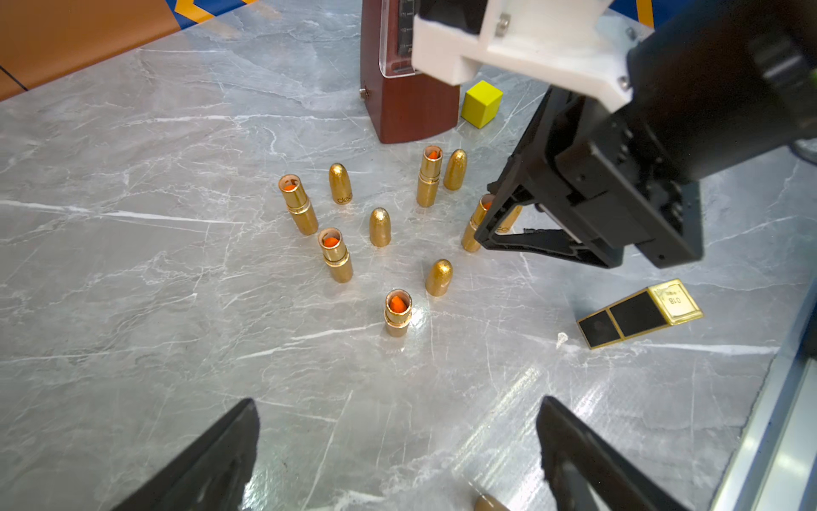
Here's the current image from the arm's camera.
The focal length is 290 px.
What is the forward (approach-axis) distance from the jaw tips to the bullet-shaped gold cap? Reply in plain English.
Close to 16 cm.
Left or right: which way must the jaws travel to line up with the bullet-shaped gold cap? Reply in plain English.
Looks like left.
